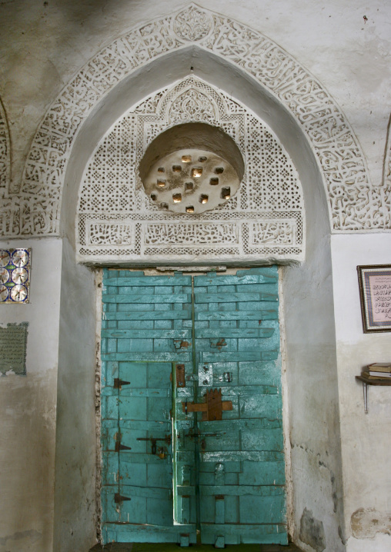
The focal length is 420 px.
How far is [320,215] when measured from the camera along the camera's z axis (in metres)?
3.01

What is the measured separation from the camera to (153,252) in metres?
3.20

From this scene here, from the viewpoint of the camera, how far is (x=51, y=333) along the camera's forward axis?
2.82 metres

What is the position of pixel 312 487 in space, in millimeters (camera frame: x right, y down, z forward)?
(838, 1523, 2996)

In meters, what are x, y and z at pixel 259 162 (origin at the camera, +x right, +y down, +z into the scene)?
(0.50, -0.89, 3.27)

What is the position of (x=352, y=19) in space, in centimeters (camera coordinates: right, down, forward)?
(110, -180, 292)

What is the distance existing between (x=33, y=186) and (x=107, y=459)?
2143mm

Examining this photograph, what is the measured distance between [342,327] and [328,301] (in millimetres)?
202

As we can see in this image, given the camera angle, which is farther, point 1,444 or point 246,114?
point 246,114

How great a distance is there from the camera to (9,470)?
271cm

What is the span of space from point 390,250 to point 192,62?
2.04m

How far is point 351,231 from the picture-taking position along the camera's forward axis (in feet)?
9.43

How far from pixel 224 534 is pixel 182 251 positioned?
2.17 metres

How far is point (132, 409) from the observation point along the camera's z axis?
3.30 metres

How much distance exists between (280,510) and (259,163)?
2680mm

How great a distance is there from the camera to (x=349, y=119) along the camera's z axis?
116 inches

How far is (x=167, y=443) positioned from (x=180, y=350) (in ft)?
2.37

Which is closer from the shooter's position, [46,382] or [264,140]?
[46,382]

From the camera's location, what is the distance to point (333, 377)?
2.78 m

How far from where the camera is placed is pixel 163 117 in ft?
10.8
